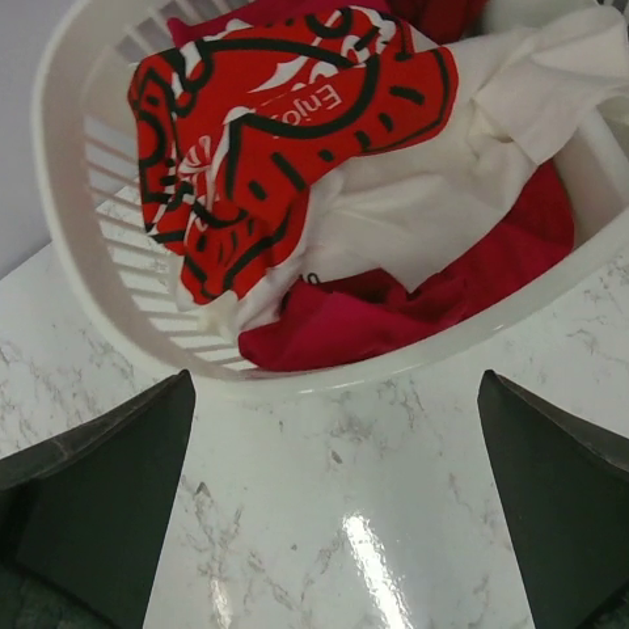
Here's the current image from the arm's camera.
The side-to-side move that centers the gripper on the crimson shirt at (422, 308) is 4.9 cm to the right.
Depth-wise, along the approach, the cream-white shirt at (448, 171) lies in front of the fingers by 20.6 cm.
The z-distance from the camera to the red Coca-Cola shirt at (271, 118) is 28.4 cm.
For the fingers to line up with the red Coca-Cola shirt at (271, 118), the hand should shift 3.5 cm to the left.
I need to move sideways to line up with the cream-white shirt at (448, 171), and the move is 7.3 cm to the right.
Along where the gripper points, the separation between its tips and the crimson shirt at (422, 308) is 11.2 cm.
